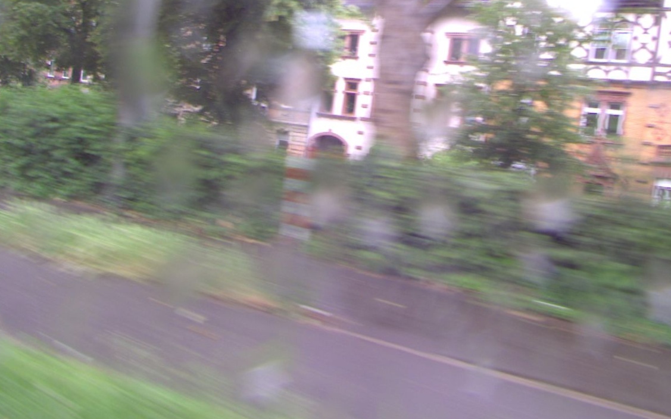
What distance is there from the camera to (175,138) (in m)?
9.53

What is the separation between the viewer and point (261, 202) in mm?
8663

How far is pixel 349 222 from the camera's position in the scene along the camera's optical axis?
7.50m

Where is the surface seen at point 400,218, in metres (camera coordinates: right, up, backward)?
(0.80, -0.10, -7.05)

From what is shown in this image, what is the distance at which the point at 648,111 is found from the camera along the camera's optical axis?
1077 inches

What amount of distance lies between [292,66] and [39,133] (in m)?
13.1

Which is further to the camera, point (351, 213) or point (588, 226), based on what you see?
point (351, 213)

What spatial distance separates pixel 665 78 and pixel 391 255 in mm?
25619

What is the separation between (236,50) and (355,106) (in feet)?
48.5

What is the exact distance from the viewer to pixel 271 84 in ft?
88.4

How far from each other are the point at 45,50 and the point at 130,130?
22.3m

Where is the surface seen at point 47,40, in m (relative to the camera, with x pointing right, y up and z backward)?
(-13.90, 7.94, -29.41)

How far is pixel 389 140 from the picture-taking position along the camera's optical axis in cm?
747

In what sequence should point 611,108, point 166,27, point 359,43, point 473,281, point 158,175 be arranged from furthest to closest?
point 359,43 > point 611,108 > point 166,27 > point 158,175 > point 473,281

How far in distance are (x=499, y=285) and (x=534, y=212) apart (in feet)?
2.75

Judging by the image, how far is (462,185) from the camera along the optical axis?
21.5ft

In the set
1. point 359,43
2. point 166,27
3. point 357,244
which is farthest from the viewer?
point 359,43

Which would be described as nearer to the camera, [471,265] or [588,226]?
[588,226]

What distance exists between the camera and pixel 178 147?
9.36 meters

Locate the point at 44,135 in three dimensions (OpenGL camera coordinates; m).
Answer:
(-5.34, 1.33, -11.33)

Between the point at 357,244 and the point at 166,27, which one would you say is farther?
the point at 166,27

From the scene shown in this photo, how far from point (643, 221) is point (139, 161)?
7.51 meters

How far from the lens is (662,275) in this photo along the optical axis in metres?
5.29
